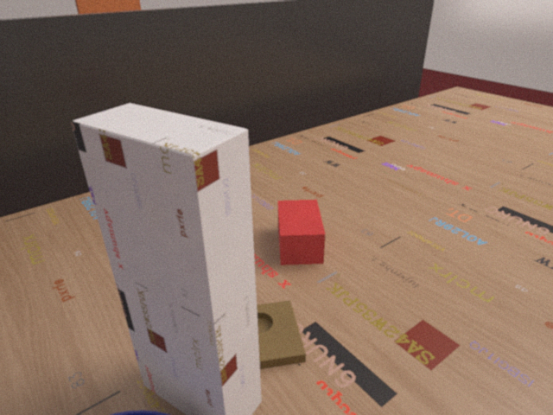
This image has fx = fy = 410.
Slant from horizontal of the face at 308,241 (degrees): 90°
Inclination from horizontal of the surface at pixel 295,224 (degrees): 0°
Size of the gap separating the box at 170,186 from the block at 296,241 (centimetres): 15 centimetres
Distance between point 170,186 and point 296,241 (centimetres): 26 centimetres
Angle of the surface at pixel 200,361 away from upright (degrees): 0°
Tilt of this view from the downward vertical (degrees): 59°
